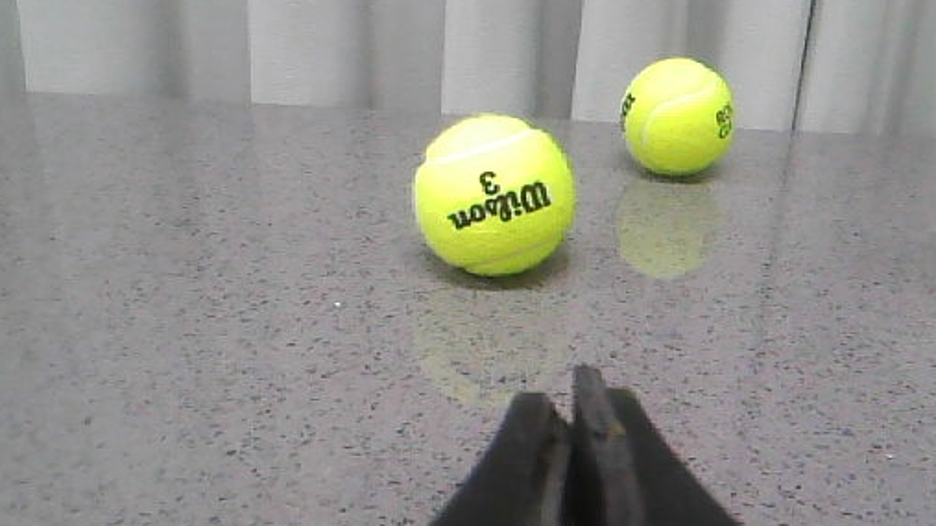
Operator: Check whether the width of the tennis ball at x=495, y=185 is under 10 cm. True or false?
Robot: True
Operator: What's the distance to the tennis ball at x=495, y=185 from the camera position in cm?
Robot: I'd say 35.8 cm.
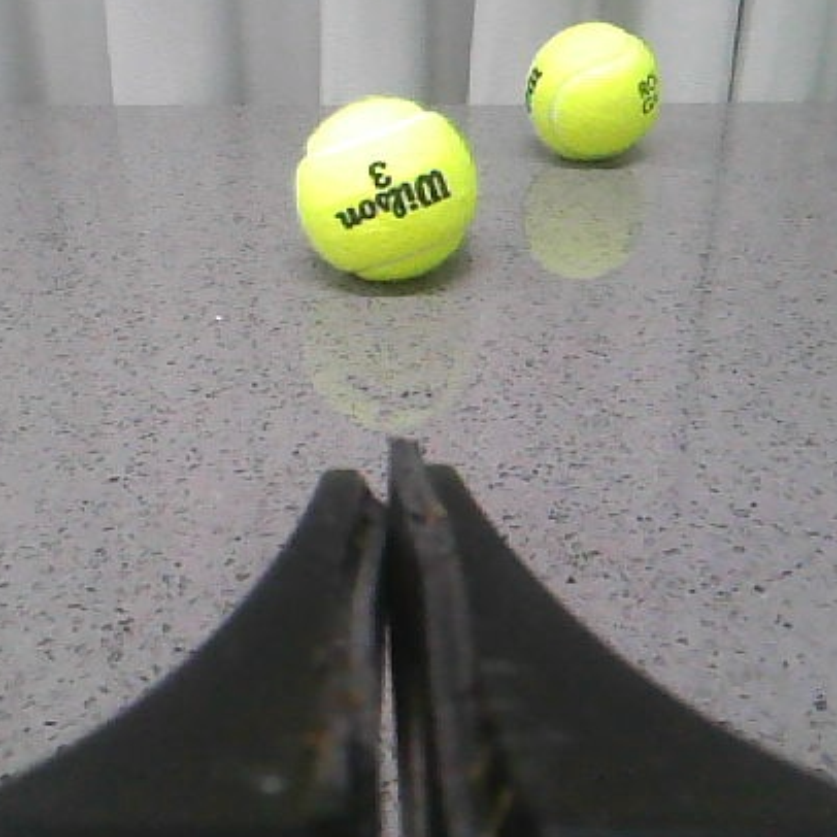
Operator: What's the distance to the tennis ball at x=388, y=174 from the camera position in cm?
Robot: I'd say 35.3 cm.
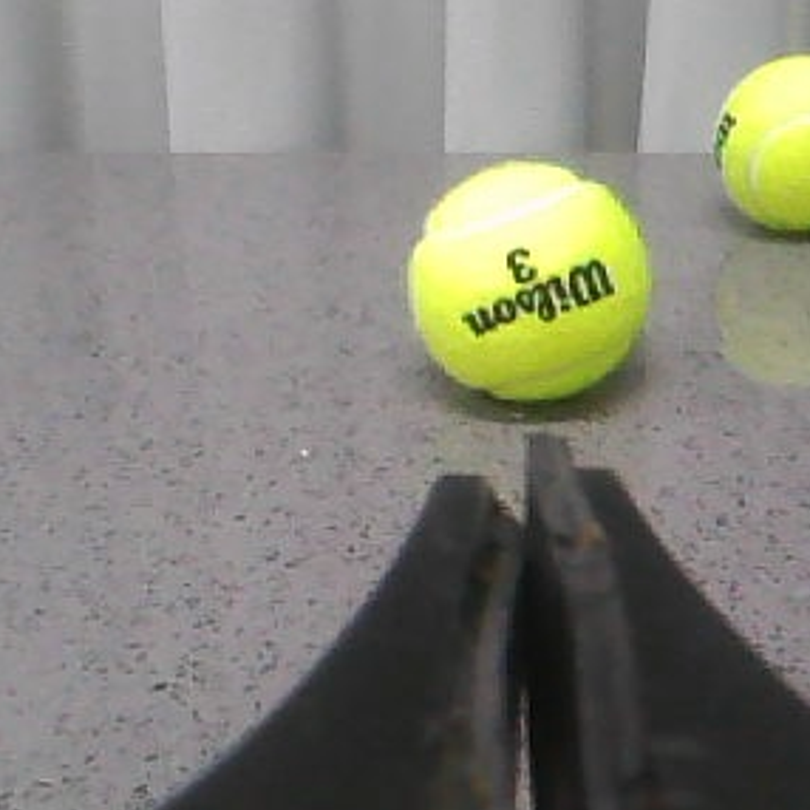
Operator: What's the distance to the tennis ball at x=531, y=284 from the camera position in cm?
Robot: I'd say 36.7 cm.
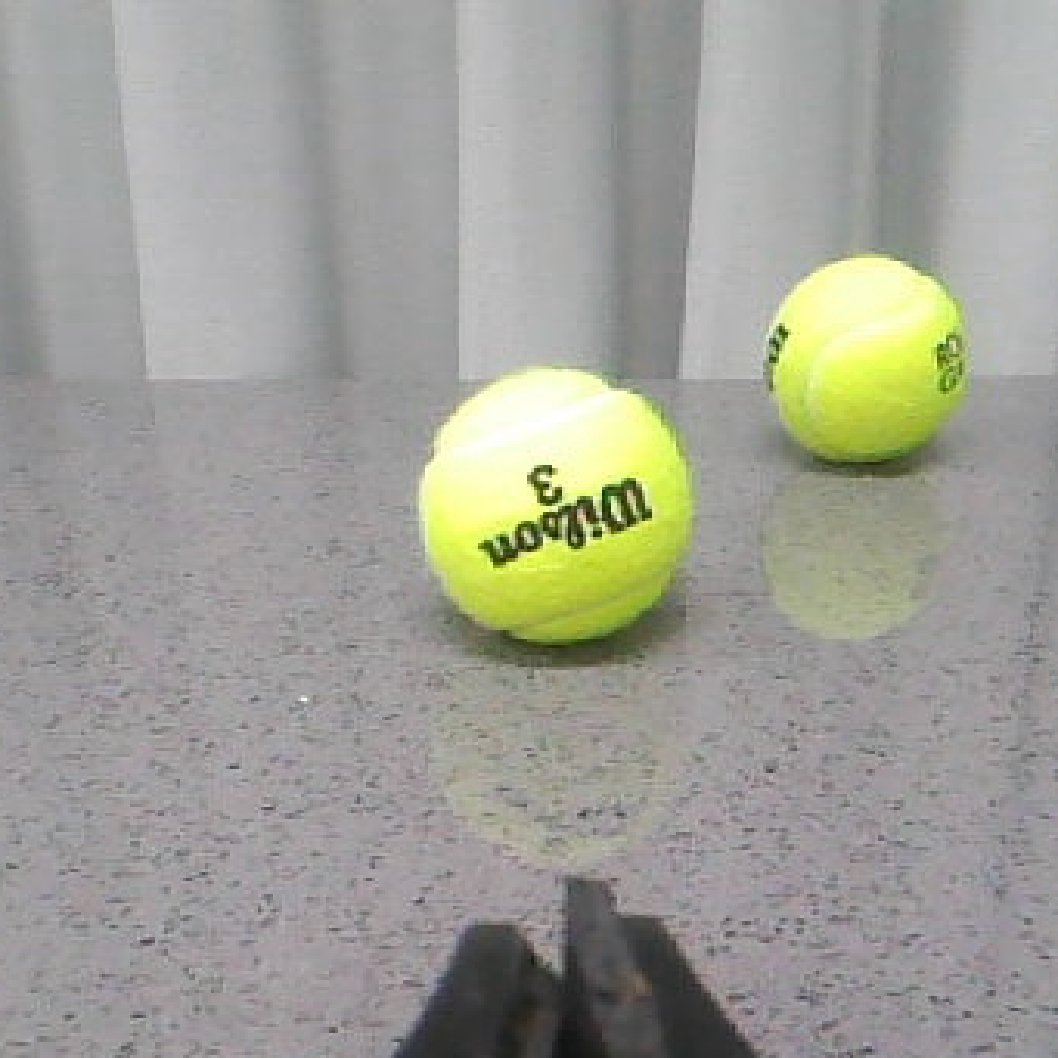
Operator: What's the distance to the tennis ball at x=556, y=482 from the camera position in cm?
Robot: I'd say 35.4 cm.
